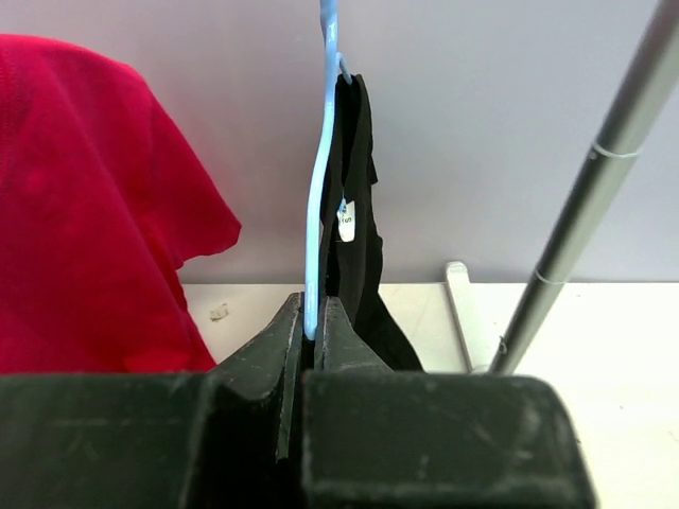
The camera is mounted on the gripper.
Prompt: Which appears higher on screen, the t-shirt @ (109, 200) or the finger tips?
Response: the t-shirt @ (109, 200)

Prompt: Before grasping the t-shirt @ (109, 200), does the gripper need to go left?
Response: yep

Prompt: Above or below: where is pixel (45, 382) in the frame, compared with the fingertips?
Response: below

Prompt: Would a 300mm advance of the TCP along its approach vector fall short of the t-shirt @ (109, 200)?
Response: nope

